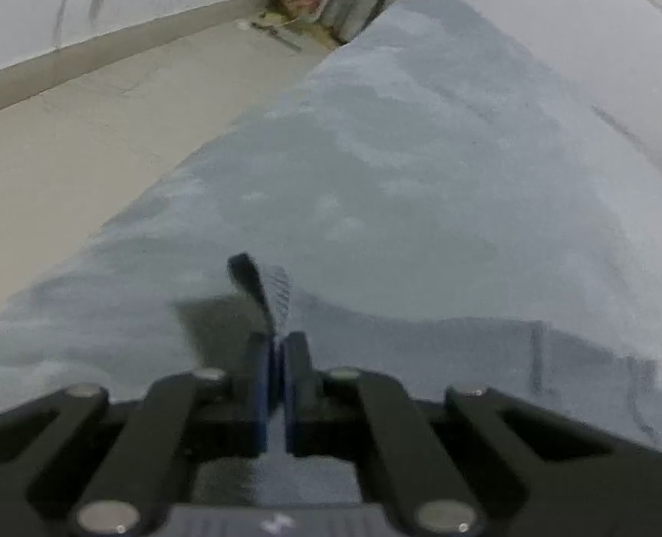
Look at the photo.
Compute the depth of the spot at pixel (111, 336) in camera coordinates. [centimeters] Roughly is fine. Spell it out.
Seventeen centimetres
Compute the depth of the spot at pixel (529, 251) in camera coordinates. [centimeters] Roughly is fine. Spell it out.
Thirty-eight centimetres
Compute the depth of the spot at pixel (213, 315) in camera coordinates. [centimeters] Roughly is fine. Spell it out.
Twenty centimetres
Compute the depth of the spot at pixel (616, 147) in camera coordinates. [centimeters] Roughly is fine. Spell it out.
Ninety-one centimetres
